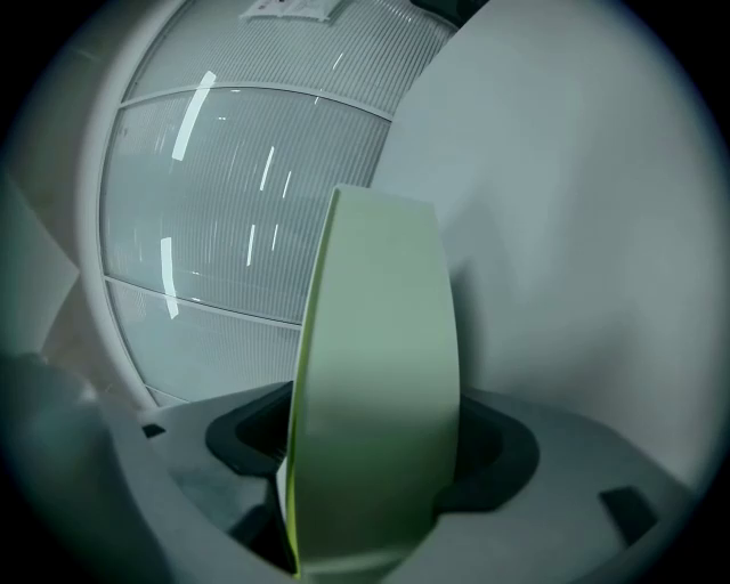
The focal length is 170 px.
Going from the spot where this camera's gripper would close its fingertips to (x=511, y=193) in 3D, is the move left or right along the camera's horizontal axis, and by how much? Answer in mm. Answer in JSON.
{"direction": "right", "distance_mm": 112}

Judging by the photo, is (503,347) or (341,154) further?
(341,154)

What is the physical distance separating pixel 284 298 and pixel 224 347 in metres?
0.512

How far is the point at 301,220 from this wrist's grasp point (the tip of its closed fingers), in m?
0.696

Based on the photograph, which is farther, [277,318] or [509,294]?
[277,318]

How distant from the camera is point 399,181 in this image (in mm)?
313

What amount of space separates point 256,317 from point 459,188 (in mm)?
923

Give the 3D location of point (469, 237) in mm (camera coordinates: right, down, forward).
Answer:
(87, -49, 129)

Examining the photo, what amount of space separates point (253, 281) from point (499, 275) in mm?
855

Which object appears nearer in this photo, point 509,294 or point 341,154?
point 509,294

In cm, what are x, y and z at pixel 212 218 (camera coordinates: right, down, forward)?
(-64.5, -32.4, 54.5)

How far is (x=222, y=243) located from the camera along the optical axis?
60.1 cm

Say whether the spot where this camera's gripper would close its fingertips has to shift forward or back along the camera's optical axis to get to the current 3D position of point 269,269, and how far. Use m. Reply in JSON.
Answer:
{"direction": "forward", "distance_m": 0.594}

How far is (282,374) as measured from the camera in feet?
3.120

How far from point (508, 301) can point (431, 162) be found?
0.738 ft

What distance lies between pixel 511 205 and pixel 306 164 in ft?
2.375

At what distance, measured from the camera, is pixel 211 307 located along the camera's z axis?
693mm

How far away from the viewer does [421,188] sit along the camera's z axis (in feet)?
0.737

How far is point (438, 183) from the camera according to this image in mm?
182

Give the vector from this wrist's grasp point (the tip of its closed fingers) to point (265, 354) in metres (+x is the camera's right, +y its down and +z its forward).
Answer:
(-0.570, 0.282, 0.767)

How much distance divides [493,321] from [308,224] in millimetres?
717

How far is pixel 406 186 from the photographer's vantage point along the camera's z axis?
0.279 meters

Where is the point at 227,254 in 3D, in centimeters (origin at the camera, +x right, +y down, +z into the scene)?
(-60.8, -17.8, 62.6)

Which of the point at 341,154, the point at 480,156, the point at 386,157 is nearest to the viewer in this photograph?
the point at 480,156

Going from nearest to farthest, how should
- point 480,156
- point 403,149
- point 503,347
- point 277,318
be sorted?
point 503,347 < point 480,156 < point 403,149 < point 277,318

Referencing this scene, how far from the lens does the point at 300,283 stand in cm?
75.9

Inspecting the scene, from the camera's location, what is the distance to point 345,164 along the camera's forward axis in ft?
1.915
